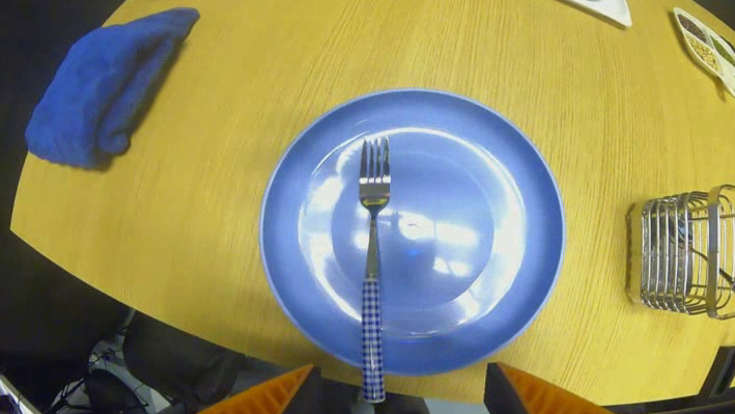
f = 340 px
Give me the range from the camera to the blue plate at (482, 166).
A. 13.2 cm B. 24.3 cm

B

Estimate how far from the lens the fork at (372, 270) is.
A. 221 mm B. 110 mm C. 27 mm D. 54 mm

A

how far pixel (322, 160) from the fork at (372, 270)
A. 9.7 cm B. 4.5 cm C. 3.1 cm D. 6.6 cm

A

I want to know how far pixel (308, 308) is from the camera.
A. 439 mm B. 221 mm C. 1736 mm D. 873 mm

B

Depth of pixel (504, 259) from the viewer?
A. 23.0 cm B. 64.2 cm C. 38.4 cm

A

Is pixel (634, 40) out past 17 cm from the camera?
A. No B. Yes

B

